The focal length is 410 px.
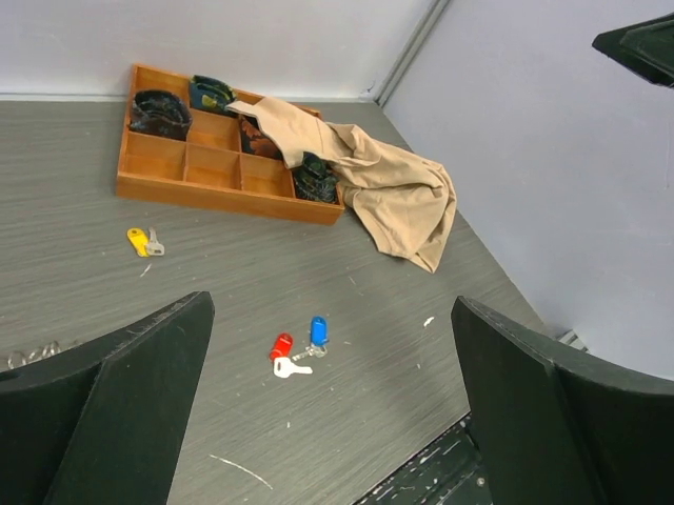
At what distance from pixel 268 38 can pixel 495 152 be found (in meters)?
0.525

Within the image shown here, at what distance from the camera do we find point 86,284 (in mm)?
498

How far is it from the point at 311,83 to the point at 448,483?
81.9 cm

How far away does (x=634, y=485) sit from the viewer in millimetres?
63

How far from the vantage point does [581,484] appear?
0.074 metres

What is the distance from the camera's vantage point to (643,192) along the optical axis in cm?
71.0

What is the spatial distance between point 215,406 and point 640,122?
79.9cm

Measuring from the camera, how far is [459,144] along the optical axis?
3.148 ft

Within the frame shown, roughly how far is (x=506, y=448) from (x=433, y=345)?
60.0cm

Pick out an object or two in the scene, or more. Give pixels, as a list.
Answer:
- keyring [32,356]

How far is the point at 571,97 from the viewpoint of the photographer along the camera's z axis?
2.496ft

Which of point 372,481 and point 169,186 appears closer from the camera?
point 372,481

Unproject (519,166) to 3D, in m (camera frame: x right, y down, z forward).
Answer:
(0.384, -0.186, 0.864)

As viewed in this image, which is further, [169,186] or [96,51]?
[96,51]

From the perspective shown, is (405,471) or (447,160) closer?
(405,471)

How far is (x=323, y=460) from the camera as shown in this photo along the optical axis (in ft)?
1.647

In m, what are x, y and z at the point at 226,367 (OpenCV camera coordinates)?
(-0.138, 0.141, 0.516)

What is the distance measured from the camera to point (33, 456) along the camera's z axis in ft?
0.205
